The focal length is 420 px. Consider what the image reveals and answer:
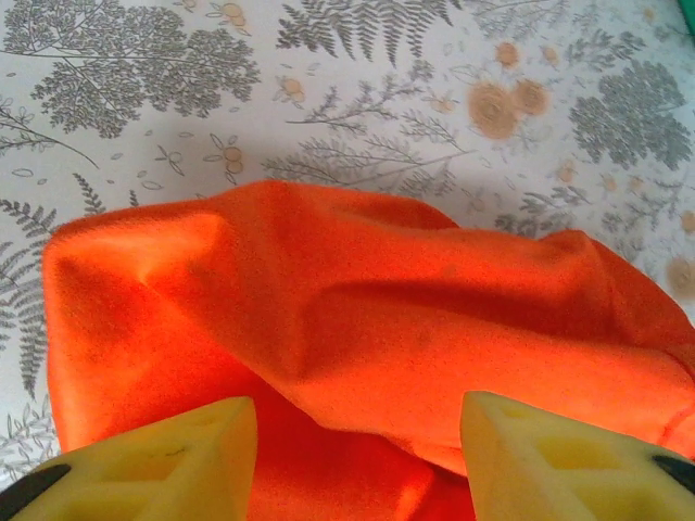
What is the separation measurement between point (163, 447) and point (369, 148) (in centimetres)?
23.8

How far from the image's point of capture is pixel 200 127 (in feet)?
0.805

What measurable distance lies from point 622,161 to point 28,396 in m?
0.441

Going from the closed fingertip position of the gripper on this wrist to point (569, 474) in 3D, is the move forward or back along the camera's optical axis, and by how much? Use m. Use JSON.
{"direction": "back", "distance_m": 0.034}

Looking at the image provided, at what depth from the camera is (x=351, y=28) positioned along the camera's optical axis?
0.955 feet

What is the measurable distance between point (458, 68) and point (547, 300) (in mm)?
201

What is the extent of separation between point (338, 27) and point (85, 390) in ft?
0.863

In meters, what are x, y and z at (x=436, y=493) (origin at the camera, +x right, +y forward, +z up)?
(0.041, 0.205, -0.113)

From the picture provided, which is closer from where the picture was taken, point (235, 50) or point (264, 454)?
point (264, 454)

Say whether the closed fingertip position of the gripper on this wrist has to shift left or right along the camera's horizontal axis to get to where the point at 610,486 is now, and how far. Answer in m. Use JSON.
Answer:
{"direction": "right", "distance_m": 0.034}

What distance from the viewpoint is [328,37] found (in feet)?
0.931

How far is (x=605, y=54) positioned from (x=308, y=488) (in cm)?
42.0

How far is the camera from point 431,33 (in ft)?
1.027

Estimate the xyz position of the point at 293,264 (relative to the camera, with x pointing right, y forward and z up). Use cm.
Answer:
(-2.1, 15.8, -0.1)

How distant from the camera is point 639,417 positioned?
16.7cm

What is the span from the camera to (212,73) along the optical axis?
0.253 metres

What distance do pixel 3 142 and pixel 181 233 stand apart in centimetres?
15.0

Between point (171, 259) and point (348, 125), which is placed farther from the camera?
point (348, 125)

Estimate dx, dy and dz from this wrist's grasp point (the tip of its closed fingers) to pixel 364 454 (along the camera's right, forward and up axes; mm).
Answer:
(4, 94, -51)

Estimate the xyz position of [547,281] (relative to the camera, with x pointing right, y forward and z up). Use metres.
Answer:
(0.091, 0.196, -0.010)

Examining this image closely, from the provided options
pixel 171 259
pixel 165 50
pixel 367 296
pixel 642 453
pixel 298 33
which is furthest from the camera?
pixel 298 33

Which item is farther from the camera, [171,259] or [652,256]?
[652,256]

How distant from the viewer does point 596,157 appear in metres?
0.347

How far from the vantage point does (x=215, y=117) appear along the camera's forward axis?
0.249 metres

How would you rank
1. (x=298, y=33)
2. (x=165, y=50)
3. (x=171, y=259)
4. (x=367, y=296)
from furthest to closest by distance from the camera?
(x=298, y=33)
(x=165, y=50)
(x=367, y=296)
(x=171, y=259)

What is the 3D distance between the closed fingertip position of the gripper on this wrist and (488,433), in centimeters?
2.9

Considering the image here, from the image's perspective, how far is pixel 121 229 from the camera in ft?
0.438
